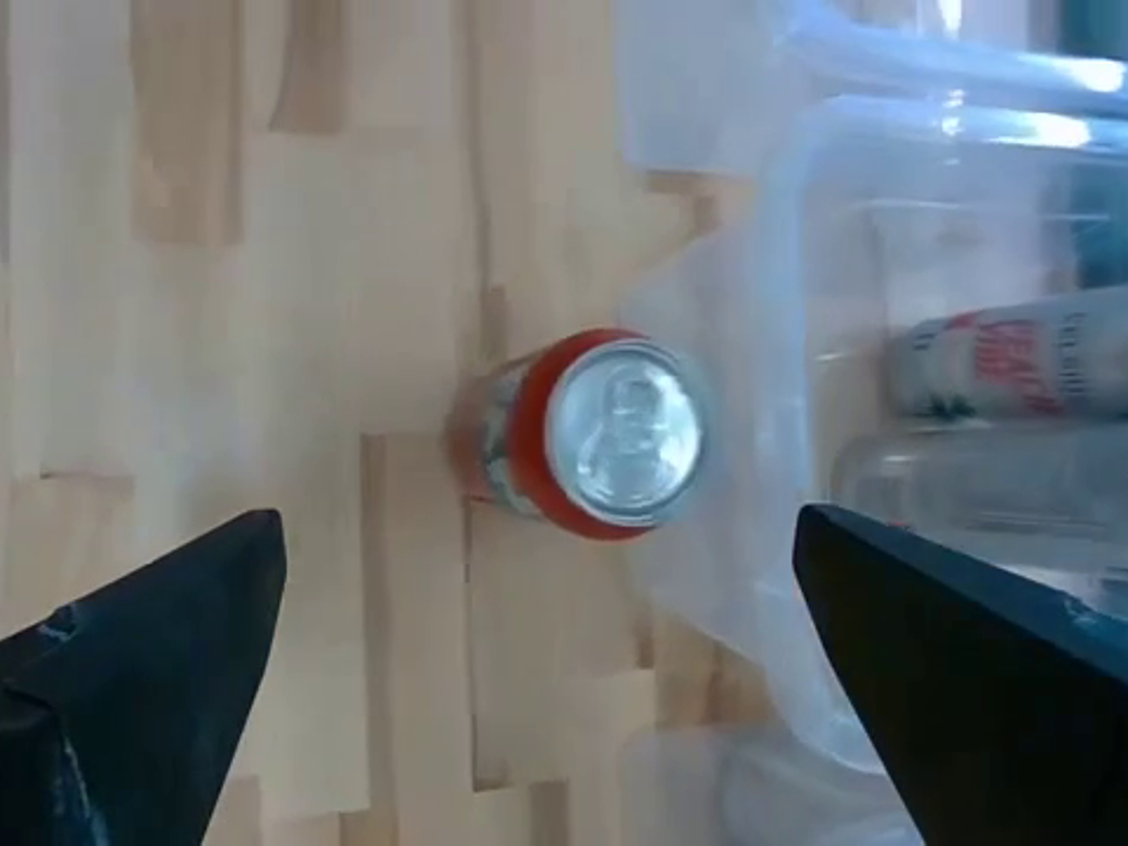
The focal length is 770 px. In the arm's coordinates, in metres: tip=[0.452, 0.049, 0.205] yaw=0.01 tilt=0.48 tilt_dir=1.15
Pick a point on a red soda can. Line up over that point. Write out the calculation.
Red soda can: pixel (576, 426)
Spot straight below the gripper: (402, 501)
Error right in the picture ~ 0.037 m
Error up in the picture ~ 0.025 m
Picture right, in the arm's axes = (cos(yaw), sin(yaw)) = (cos(0.01), sin(0.01)) = (1.000, 0.010)
Picture up, in the arm's axes = (-sin(yaw), cos(yaw)) = (-0.010, 1.000)
Move = error right * picture right + error up * picture up = 0.037 * (1.000, 0.010) + 0.025 * (-0.010, 1.000) = (0.037, 0.025) m
Target = tip + move = (0.452, 0.049) + (0.037, 0.025) = (0.489, 0.074) m
Length of the move = sqrt(0.037**2 + 0.025**2) = 0.045 m
Lined up before moving (within 0.02 m)? 0.045 >= 0.02, so no
